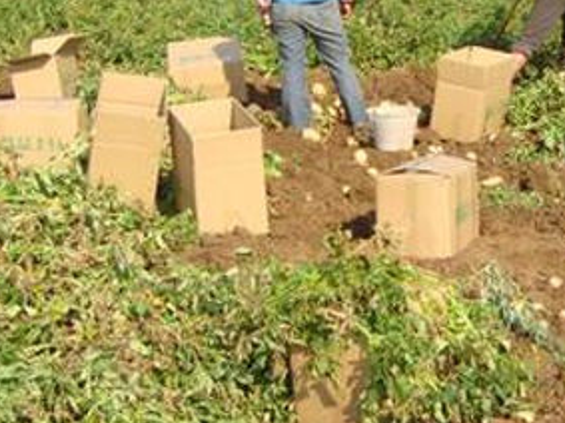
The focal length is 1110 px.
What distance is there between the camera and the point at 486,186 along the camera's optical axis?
6194 millimetres

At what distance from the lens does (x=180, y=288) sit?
432 centimetres

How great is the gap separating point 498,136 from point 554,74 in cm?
69

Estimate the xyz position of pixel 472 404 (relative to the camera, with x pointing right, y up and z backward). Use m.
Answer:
(0.65, -0.66, -3.85)

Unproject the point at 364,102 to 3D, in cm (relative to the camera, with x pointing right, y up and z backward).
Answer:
(53, 70, -713)

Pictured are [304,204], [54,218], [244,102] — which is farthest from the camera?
[244,102]

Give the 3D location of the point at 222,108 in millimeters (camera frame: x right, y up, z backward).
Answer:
(-301, 518, -5574)

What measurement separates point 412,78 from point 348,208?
2.67 metres

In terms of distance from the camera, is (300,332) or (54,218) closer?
(300,332)

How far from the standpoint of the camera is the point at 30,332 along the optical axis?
4121mm

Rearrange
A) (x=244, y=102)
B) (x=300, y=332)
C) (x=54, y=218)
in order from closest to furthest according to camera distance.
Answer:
(x=300, y=332)
(x=54, y=218)
(x=244, y=102)

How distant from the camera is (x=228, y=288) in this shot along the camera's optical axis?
420cm

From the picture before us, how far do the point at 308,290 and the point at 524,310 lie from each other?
100cm

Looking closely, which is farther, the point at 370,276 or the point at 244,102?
the point at 244,102

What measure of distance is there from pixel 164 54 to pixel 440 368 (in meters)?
5.08

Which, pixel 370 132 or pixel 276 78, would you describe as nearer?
pixel 370 132

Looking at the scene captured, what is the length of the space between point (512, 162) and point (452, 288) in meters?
2.61

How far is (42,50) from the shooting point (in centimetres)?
699

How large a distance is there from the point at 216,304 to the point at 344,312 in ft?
2.03

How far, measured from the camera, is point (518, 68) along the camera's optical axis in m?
7.04

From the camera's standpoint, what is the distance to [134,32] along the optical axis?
8.82 m

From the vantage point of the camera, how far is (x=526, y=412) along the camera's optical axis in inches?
154

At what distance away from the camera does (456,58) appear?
22.2ft
